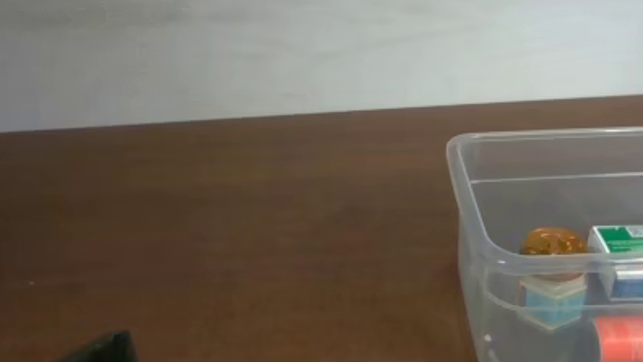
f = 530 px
- fingertip-to-container at pixel (577, 179) distance (centimetres): 29.1
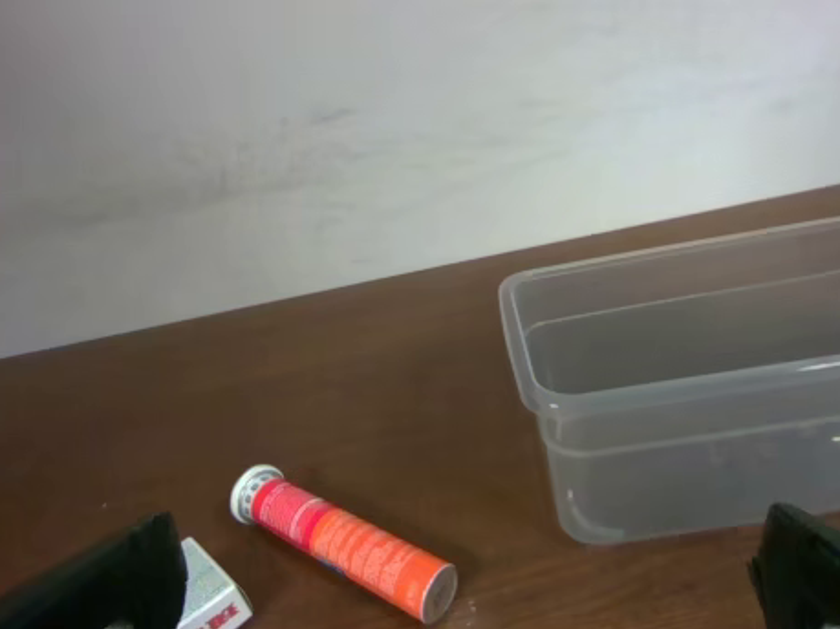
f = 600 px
- fingertip-to-container at pixel (720, 426) distance (centimetres): 18.4
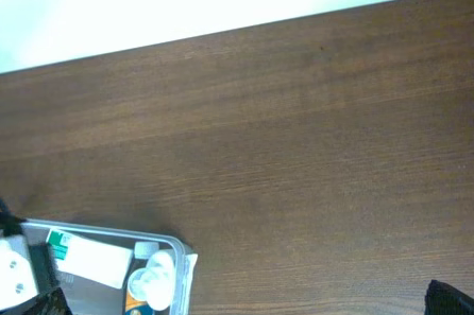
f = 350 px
- fingertip-to-container at pixel (95, 299) distance (centimetres): 44.1
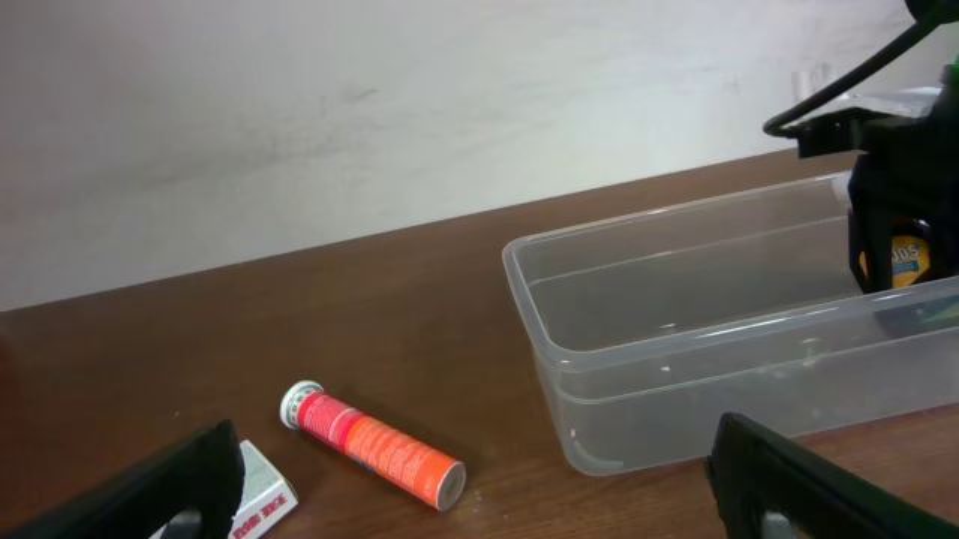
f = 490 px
- fingertip-to-container at pixel (814, 354) distance (centimetres): 22.4
